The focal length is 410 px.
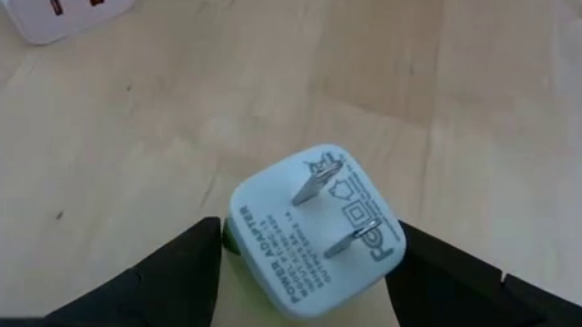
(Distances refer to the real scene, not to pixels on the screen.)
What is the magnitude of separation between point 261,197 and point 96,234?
0.179 feet

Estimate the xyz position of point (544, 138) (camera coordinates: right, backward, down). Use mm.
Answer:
(93, -162, -9)

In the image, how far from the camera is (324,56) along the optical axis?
0.155 meters

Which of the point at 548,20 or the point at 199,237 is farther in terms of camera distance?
the point at 548,20

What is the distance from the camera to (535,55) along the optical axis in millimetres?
180

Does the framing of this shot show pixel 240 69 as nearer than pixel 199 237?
No

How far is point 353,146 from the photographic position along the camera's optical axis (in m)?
0.142

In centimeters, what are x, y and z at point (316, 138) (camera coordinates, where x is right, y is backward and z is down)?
(0.8, -14.0, -0.9)

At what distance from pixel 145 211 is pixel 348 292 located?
0.064m

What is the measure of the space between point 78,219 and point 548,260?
0.146 meters

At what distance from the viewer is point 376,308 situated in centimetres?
12.0

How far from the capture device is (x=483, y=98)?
163 millimetres

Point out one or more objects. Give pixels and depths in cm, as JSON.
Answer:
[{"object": "plug adapter", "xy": [316, 229], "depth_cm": 8.7}]

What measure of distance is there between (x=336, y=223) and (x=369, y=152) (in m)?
0.059

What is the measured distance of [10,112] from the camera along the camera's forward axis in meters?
0.120

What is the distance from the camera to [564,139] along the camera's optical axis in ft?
0.536

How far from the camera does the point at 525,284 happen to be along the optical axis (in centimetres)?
6.8

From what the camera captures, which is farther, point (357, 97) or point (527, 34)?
point (527, 34)
